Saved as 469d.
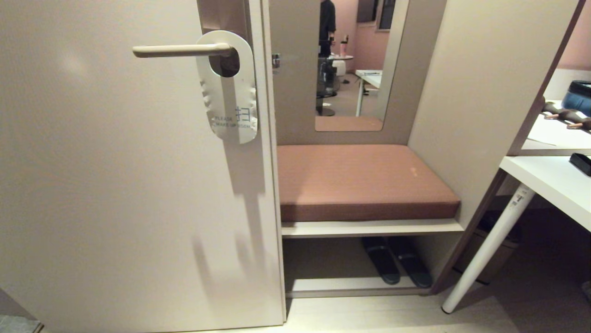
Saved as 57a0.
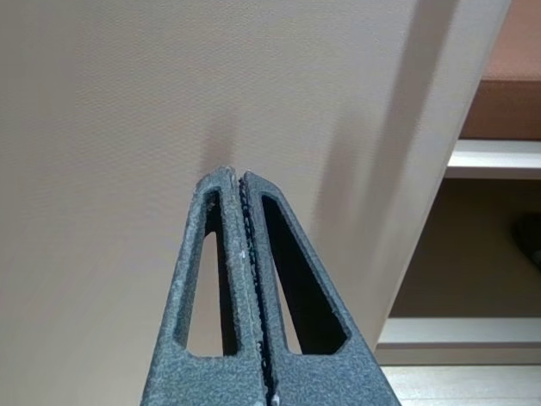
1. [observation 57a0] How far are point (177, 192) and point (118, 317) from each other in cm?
About 20.3 cm, straight-line.
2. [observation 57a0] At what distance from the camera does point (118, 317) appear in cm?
I'd estimate 65.9 cm.
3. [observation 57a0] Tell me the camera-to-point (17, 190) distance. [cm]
Close to 51.9 cm.
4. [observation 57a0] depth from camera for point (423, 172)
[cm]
Roughly 59.7 cm.
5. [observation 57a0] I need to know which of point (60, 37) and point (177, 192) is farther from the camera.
That would be point (177, 192).
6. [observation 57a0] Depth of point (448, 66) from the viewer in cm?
It's roughly 52.3 cm from the lens.
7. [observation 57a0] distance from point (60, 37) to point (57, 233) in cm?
It comes to 21.5 cm.
